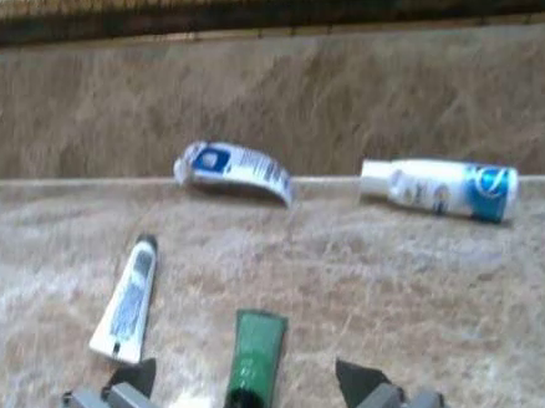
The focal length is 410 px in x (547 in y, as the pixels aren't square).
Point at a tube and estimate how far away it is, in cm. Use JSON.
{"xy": [260, 330], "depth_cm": 27.2}
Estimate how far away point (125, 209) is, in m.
0.46
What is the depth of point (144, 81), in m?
0.48
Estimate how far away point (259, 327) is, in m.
0.27
